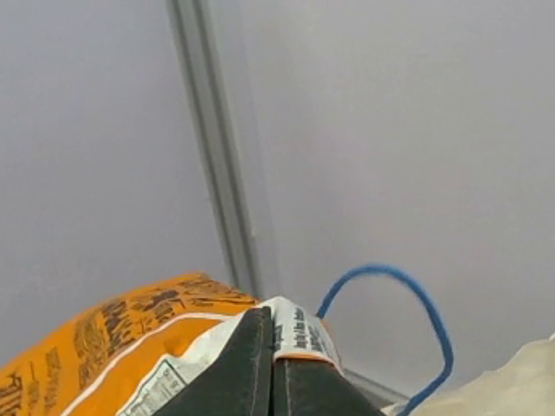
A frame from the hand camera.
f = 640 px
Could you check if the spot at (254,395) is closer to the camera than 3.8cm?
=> nope
